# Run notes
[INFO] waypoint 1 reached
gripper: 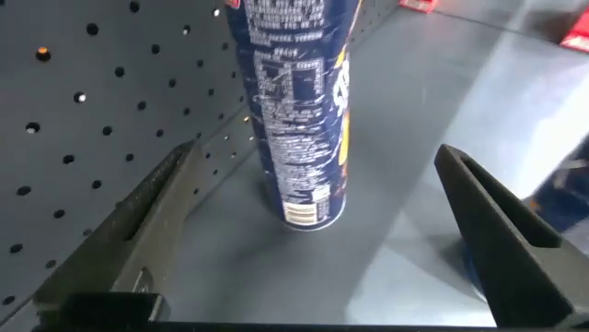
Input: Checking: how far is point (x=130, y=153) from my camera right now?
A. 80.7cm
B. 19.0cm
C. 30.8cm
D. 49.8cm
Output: B
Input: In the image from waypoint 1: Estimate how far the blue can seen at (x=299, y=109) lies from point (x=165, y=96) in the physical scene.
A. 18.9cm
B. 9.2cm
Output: B
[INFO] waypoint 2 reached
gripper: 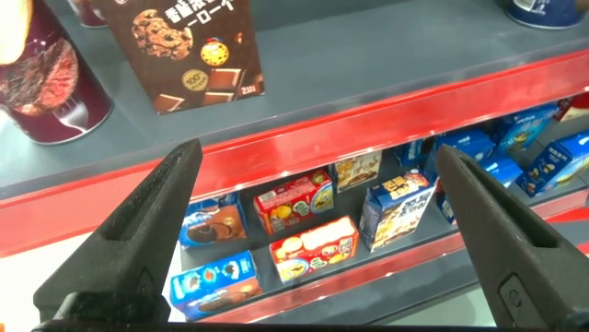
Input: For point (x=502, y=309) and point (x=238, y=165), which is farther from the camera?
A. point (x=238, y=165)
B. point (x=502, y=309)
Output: A
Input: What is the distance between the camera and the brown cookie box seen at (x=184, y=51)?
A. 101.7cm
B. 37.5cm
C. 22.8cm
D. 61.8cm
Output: C
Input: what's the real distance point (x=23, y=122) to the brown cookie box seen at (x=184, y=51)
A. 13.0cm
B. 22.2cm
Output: A
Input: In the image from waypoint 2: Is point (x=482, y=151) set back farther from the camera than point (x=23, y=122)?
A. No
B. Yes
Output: B
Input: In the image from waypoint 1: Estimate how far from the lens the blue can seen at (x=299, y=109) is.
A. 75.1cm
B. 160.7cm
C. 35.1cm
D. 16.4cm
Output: D
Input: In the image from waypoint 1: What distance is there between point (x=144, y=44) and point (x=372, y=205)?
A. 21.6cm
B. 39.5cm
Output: A
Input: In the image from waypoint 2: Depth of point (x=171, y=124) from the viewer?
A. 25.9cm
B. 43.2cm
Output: A
